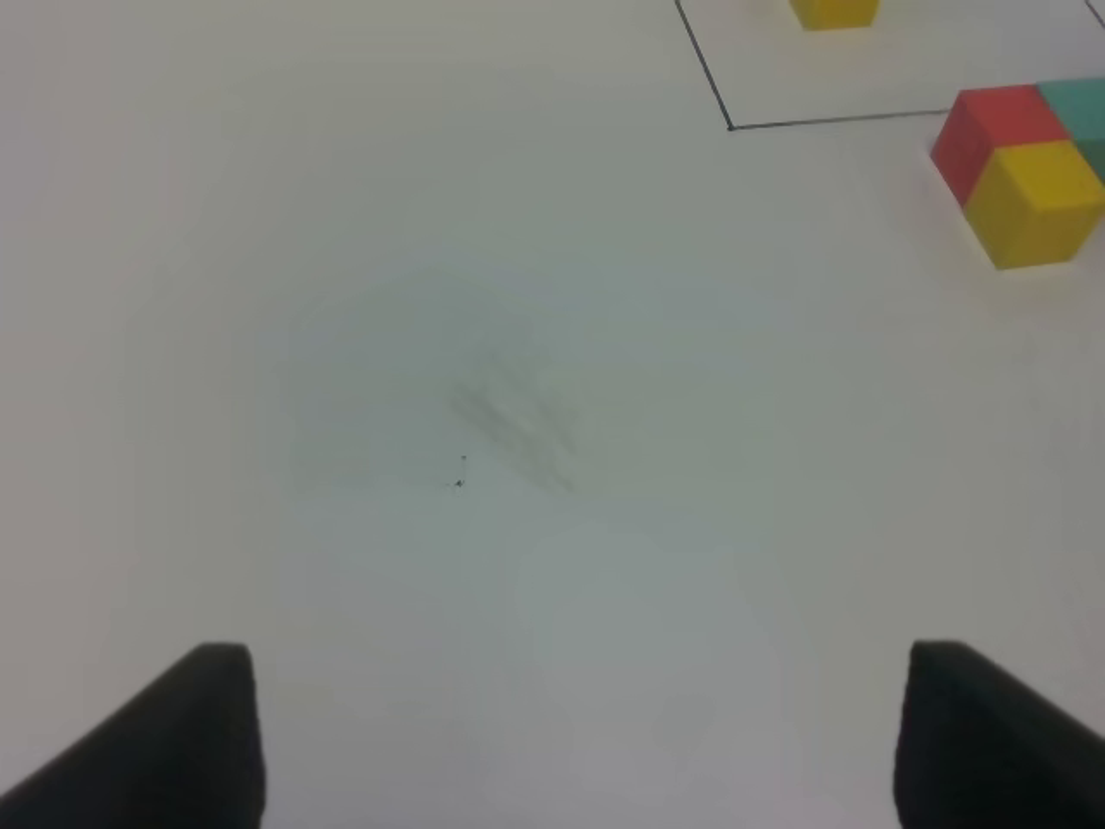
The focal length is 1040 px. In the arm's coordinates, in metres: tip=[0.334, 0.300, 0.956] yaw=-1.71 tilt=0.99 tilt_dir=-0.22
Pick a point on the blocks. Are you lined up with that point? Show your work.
Blocks: at (1021, 164)
Spot straight below the gripper: below the image
Error right in the image ≈ 0.224 m
Error up in the image ≈ 0.307 m
Image right, in the arm's axes = (cos(yaw), sin(yaw)) = (cos(-1.71), sin(-1.71)) = (-0.139, -0.990)
Image up, in the arm's axes = (-sin(yaw), cos(yaw)) = (0.990, -0.139)
Move = error right × image right + error up × image up = 0.224 × (-0.139, -0.990) + 0.307 × (0.990, -0.139) = (0.273, -0.264) m
Goal = tip + move = (0.334, 0.300) + (0.273, -0.264) = (0.607, 0.036) m
Length of the move = √(0.273² + (-0.264)²) = 0.380 m
Lined up (within 0.02 m)? 0.380 ≥ 0.02, so no
